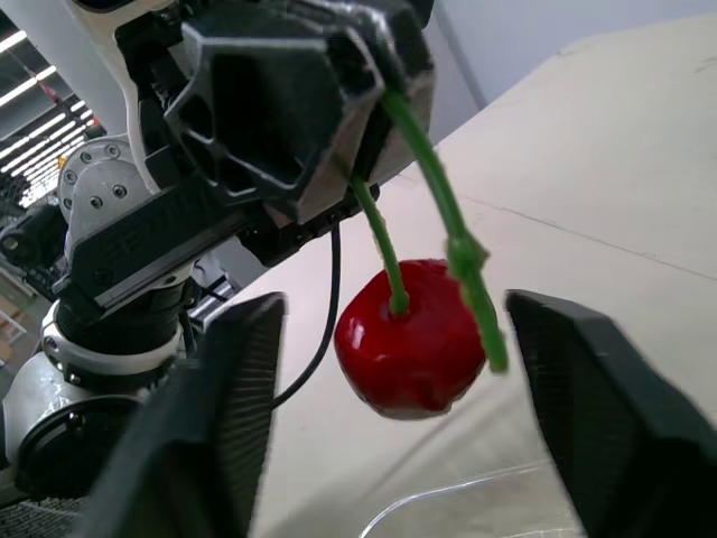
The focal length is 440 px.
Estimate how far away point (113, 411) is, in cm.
22.7
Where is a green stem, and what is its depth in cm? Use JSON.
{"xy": [399, 297], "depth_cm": 9.1}
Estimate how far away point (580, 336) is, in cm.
6.9
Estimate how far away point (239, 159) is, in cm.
7.0
